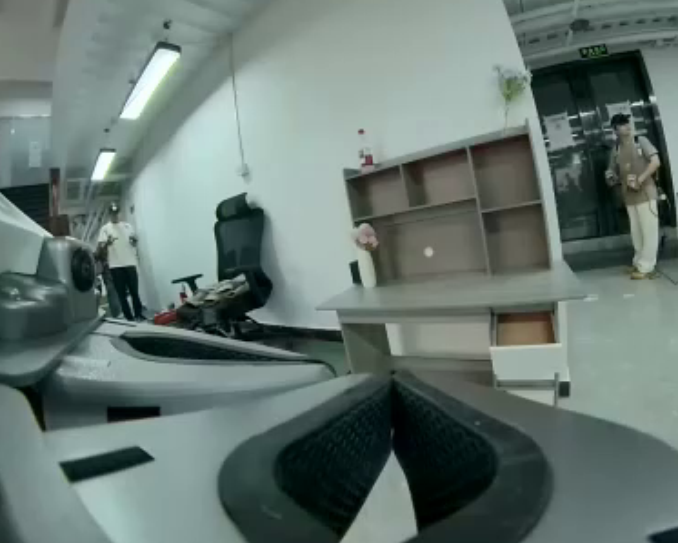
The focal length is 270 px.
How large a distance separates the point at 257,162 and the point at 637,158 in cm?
337.2

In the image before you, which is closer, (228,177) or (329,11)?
(329,11)

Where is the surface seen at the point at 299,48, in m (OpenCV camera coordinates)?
(-0.319, -1.440, 1.486)

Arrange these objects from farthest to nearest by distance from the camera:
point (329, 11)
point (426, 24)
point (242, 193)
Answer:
point (242, 193) → point (329, 11) → point (426, 24)

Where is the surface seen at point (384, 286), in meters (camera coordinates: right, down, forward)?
(0.212, 0.071, 1.290)

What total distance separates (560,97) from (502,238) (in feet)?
10.309

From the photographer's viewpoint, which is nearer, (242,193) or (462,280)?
(462,280)

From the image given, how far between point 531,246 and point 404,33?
4.048 ft

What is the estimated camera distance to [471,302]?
0.806m

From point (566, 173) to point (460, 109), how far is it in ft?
9.213

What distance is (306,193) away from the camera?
5.560 ft

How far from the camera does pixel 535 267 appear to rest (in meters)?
0.947

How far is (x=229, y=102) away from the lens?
79.11 inches

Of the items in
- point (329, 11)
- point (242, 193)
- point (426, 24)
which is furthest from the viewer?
point (242, 193)

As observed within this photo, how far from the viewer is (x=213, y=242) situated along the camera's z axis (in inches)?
99.13

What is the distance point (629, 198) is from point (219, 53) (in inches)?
162.58

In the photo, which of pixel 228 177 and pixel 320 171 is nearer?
pixel 320 171

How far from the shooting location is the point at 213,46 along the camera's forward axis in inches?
80.16

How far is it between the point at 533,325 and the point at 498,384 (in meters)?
0.264

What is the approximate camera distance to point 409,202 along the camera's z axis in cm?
117.4

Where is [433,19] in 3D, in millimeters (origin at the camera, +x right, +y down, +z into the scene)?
(413, -1232, 966)

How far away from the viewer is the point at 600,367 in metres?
1.102

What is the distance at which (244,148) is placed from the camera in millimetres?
1984
